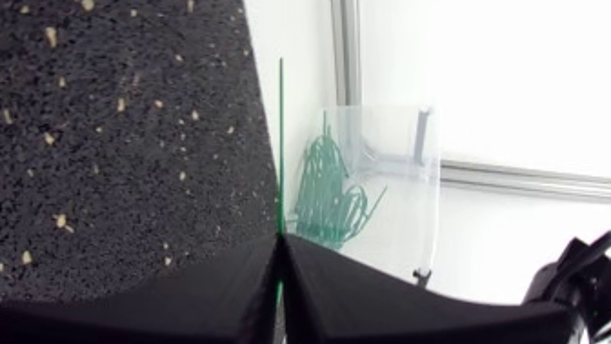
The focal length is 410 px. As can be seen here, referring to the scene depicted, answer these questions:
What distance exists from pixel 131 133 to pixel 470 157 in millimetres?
775

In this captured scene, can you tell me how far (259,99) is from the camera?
1.086ft

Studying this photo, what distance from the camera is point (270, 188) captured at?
0.388m

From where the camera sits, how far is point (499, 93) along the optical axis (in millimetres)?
700

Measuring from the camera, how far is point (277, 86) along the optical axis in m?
0.399

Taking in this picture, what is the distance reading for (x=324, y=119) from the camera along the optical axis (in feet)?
1.988

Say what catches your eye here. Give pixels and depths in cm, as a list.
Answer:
- bin [397, 144]: 53.2 cm

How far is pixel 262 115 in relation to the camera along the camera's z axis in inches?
13.56

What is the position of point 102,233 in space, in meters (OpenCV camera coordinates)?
(-0.088, 0.029, 0.165)

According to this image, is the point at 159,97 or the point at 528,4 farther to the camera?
the point at 528,4

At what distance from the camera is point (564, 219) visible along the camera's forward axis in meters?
0.754

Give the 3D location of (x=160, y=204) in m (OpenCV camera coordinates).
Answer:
(-0.076, 0.018, 0.210)

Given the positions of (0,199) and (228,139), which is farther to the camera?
(228,139)

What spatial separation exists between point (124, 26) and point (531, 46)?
672mm

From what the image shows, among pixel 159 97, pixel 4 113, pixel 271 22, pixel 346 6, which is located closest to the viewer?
pixel 4 113

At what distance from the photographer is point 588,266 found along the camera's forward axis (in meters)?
0.247

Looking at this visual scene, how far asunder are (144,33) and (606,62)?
0.758 m

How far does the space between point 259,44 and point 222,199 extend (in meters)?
0.141
